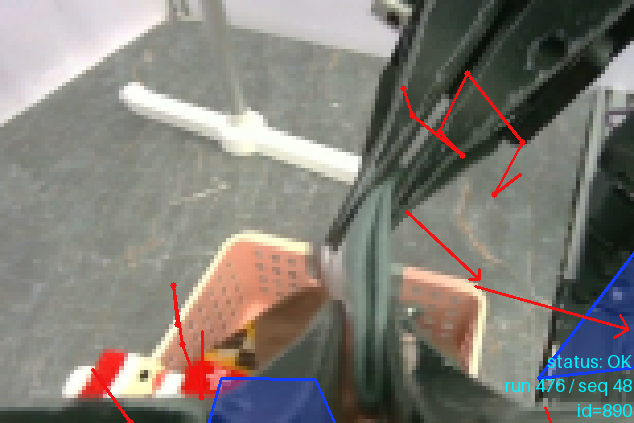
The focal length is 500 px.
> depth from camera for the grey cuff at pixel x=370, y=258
Around 13.2 cm.
